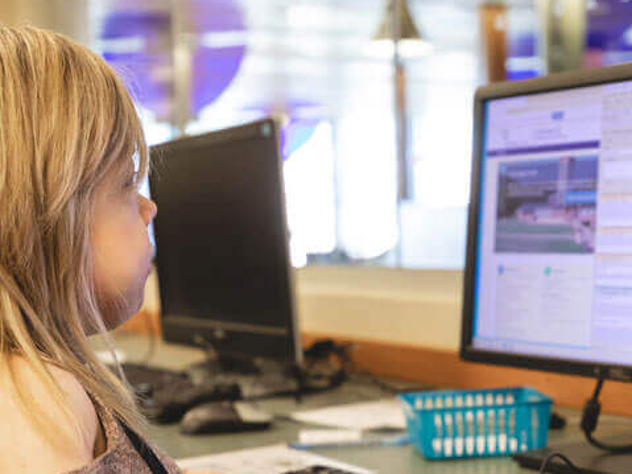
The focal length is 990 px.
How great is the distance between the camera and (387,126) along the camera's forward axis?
7.49 ft

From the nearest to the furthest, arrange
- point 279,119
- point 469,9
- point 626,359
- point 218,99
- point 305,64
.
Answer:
point 626,359
point 279,119
point 469,9
point 305,64
point 218,99

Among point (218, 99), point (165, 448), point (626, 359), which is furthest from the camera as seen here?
point (218, 99)

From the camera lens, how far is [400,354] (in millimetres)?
1871

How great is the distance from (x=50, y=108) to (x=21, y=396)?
21 centimetres

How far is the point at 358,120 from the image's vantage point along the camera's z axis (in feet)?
7.82

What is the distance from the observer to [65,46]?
0.77 metres

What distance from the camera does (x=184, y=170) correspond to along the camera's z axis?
77.2 inches

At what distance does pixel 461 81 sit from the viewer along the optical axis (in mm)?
2200

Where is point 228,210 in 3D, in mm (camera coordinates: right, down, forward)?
(-157, -46, 1825)

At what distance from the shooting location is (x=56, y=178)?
0.73m

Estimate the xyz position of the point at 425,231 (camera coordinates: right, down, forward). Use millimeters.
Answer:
(233, -10, 2116)

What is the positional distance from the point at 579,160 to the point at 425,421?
37 cm

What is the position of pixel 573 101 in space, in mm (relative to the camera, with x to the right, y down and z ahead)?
(299, -157, 1162)

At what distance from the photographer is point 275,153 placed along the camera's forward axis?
167 cm

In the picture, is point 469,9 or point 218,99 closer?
point 469,9

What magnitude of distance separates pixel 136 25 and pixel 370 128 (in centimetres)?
169

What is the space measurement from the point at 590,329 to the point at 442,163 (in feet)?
3.51

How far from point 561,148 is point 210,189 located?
854 mm

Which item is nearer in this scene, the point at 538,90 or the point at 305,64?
the point at 538,90

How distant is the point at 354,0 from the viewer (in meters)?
2.39

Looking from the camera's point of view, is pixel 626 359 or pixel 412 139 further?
pixel 412 139

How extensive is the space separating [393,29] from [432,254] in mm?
546
